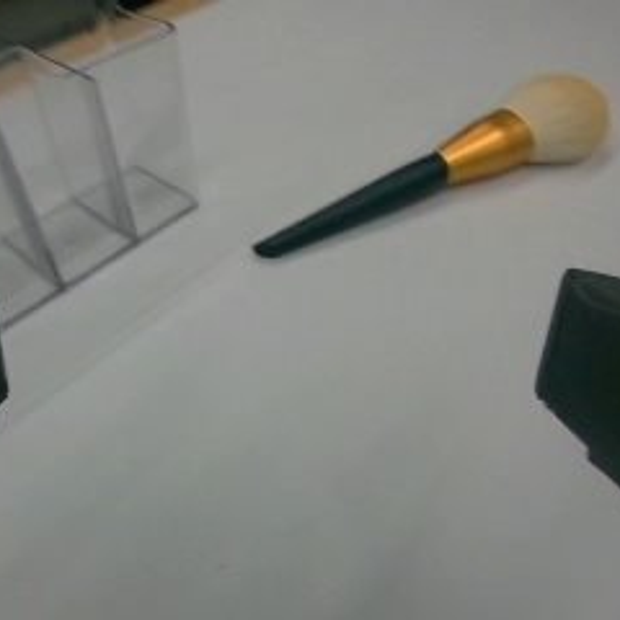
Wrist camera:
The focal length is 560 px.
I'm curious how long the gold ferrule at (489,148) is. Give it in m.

0.045 m

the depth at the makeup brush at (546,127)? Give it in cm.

26.6 cm

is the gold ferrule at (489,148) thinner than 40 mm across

yes

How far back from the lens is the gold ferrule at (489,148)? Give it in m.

0.265 m

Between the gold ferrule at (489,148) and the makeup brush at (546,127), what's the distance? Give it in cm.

2.9 cm

